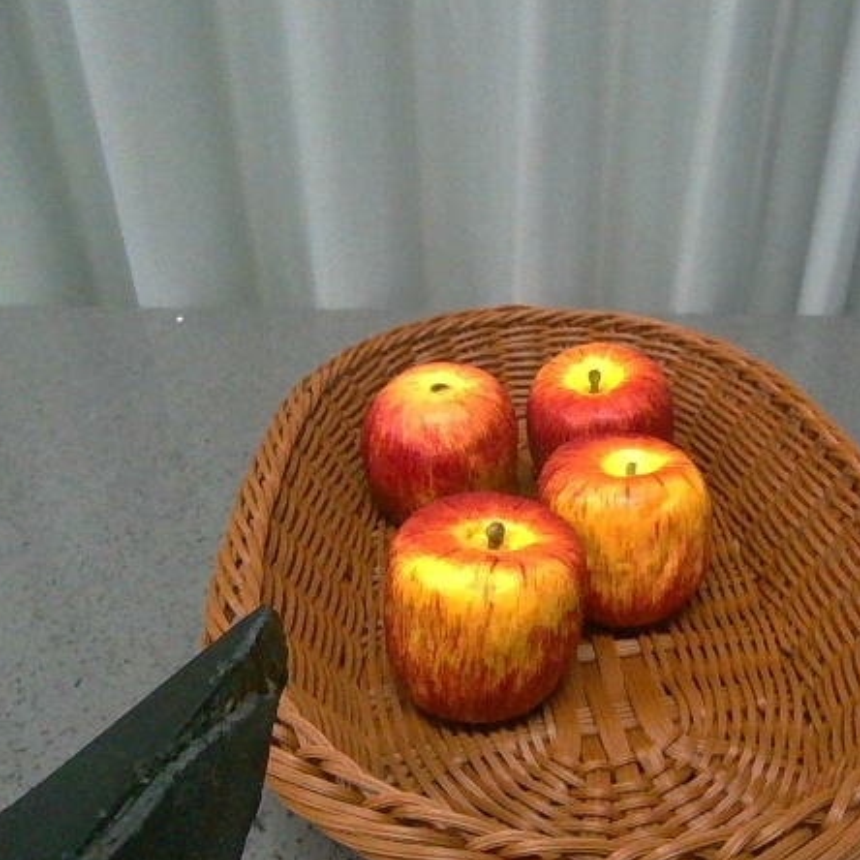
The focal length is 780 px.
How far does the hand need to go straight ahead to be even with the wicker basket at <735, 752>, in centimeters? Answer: 8.8 cm.
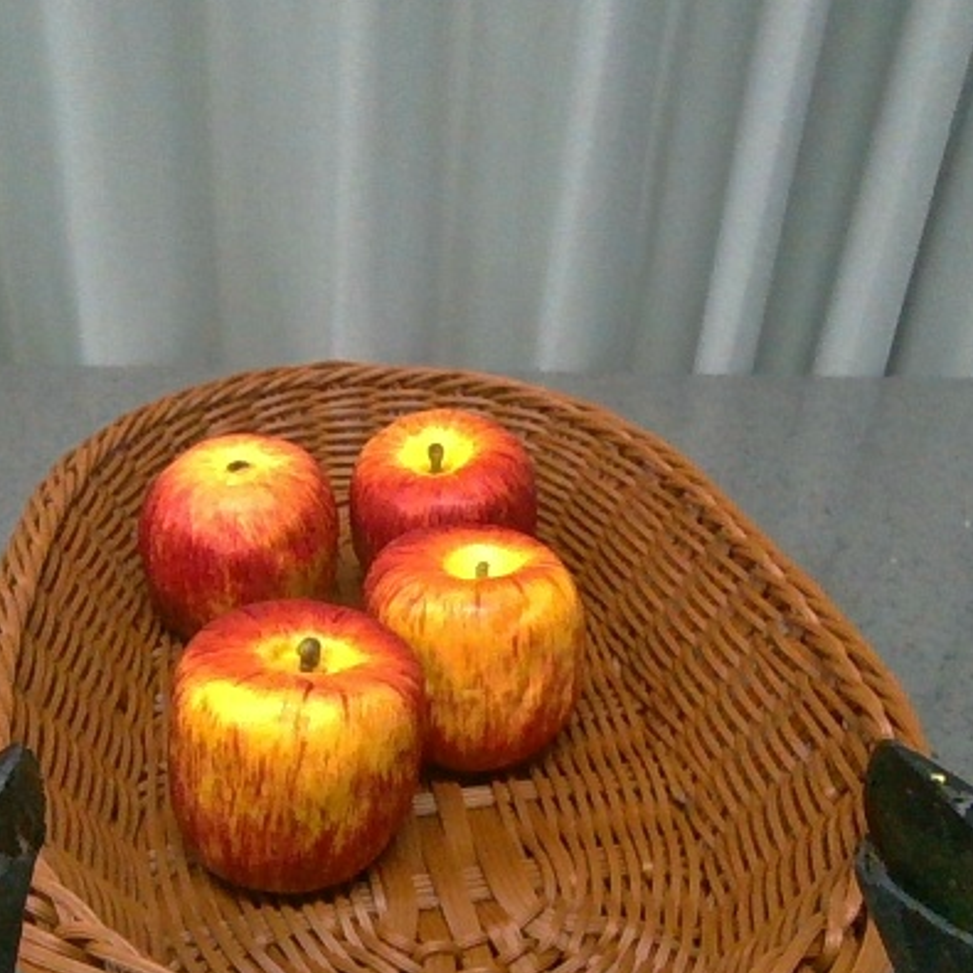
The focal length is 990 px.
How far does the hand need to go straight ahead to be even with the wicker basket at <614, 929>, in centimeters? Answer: 8.8 cm.
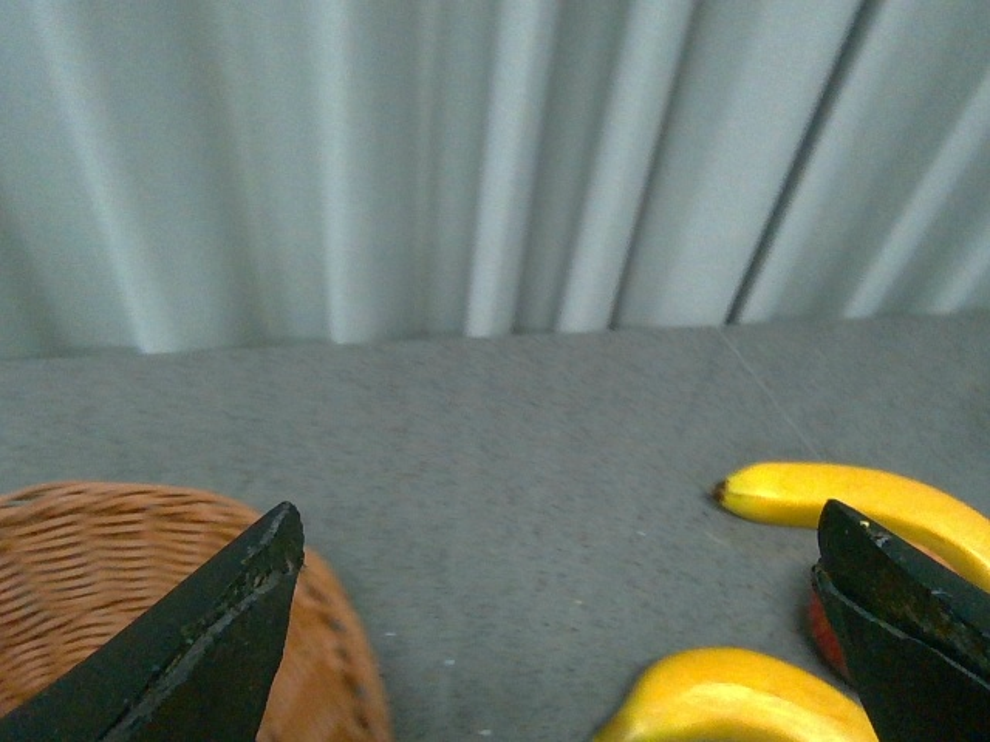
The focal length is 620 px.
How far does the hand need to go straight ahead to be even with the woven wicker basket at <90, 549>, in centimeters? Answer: 12.1 cm.
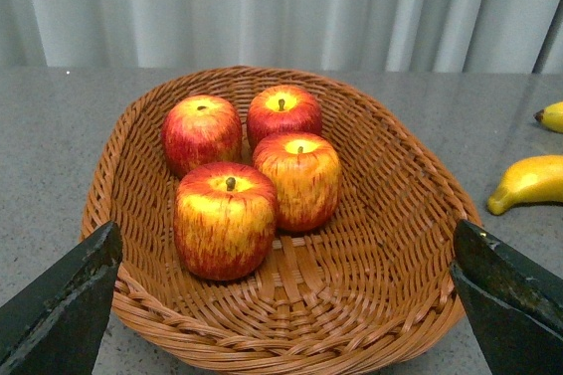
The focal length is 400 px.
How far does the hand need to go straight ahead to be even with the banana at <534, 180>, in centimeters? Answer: 20.5 cm.
